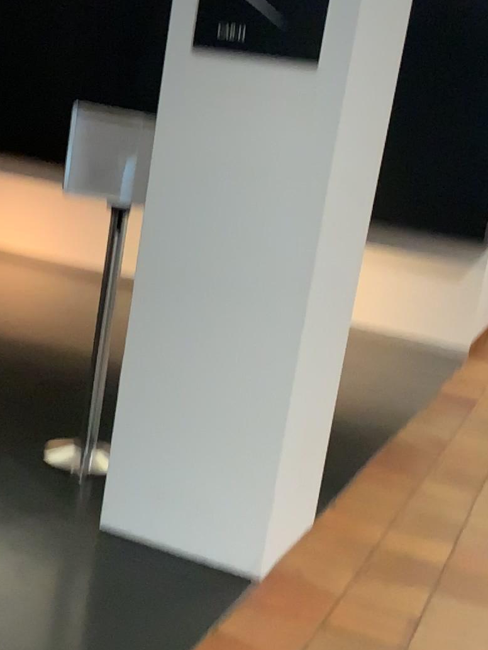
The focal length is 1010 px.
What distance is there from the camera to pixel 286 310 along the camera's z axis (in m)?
3.04

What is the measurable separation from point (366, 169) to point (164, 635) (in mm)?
1597

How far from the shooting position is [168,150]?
3.10 metres

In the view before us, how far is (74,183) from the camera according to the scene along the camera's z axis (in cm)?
385

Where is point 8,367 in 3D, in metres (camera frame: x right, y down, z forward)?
(-1.12, 0.20, 4.73)

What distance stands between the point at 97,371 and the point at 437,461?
5.11 ft

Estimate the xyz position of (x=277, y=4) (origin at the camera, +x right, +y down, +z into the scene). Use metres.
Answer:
(0.10, -0.92, 2.92)

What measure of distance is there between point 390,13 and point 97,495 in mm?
1858

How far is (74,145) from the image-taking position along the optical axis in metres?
3.81

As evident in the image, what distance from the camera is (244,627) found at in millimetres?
2728

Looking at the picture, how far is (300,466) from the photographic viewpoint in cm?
332

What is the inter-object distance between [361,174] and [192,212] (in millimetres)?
553

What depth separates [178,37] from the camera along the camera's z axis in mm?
3040

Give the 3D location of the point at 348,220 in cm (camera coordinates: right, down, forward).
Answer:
(32, -32, 309)

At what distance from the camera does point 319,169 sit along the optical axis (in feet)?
9.64

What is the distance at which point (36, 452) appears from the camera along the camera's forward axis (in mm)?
3782
